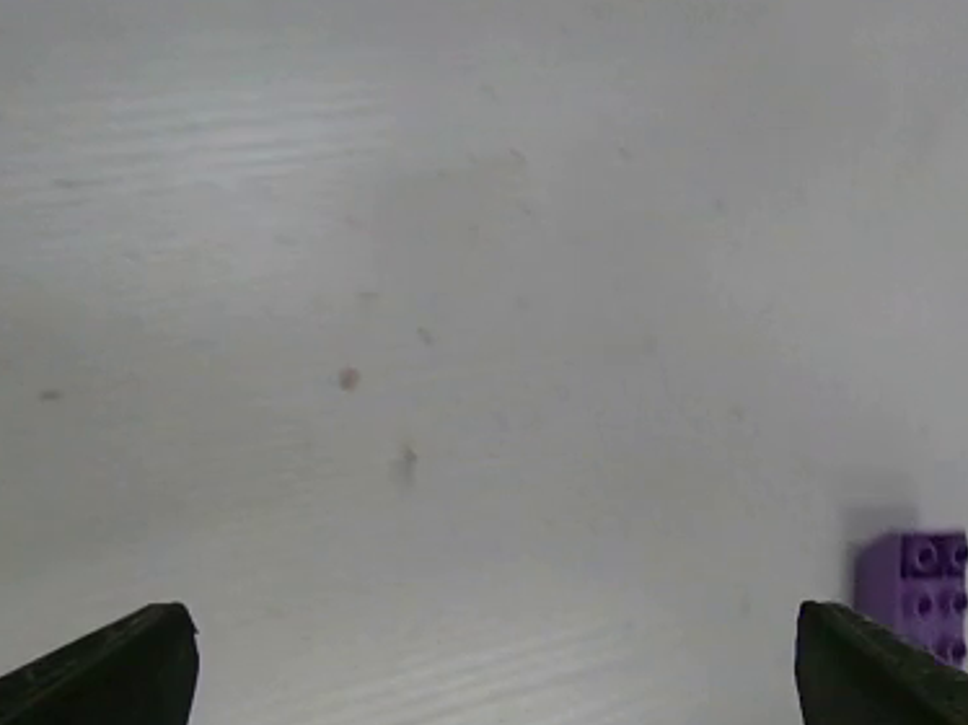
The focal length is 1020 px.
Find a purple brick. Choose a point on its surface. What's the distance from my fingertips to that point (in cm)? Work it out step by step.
Where the fingertips would meet: at (487, 624), depth: about 14.9 cm
Purple brick: at (909, 570), depth: about 32.3 cm
Ahead = object depth - fingertip depth = 32.3 - 14.9 = 17.4 cm
Right of the fingertips: about 12.8 cm
Down from the fingertips: about 0.2 cm
Total distance = sqrt(ahead^2 + right^2 + down^2) = sqrt(17.4^2 + 12.8^2 + 0.2^2) = 21.6 cm
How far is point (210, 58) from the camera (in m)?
0.243
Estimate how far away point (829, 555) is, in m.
0.333
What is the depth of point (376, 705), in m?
0.269
